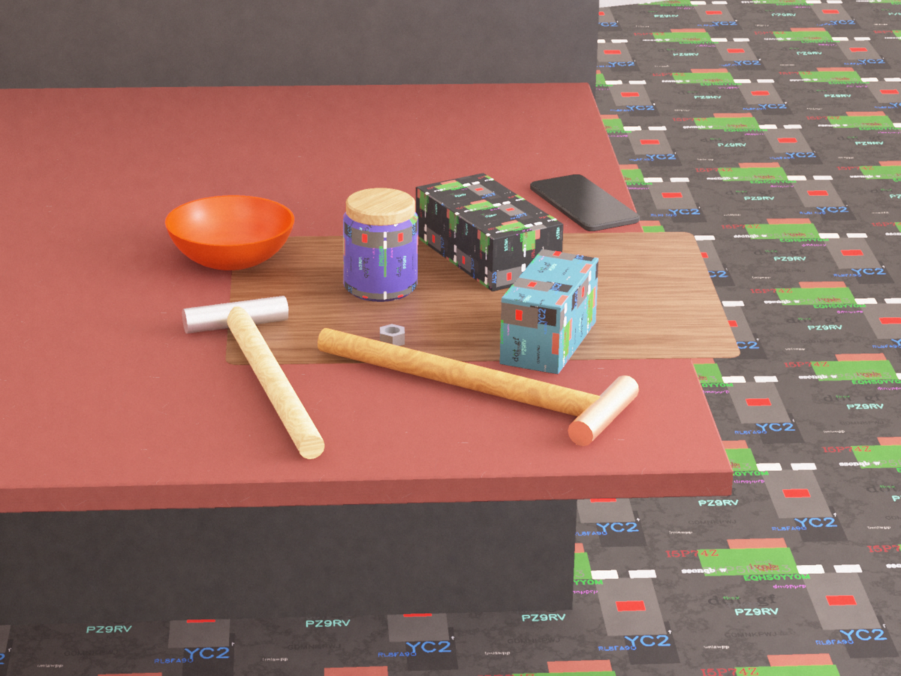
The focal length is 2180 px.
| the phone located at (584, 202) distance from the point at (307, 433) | 0.69 m |
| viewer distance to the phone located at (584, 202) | 2.64 m |
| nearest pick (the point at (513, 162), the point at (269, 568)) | the point at (513, 162) |
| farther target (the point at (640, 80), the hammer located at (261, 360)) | the point at (640, 80) |
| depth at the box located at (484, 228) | 2.42 m |
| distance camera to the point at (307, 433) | 2.07 m |
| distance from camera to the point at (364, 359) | 2.25 m |
